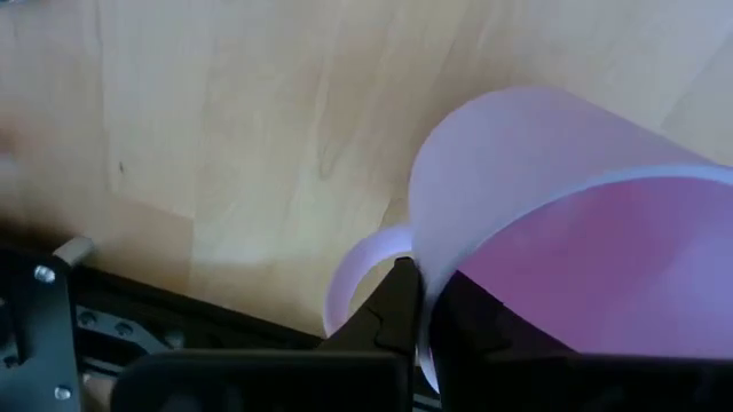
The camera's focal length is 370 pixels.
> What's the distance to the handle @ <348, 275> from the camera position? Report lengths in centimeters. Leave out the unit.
13.9
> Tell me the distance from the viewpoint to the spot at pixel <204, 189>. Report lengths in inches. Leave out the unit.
7.5
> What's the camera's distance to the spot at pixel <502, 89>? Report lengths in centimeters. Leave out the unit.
15.2
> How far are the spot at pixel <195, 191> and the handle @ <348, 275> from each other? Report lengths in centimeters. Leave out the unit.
10.4
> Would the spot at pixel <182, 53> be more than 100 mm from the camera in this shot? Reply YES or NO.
YES
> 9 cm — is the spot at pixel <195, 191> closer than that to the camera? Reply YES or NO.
NO
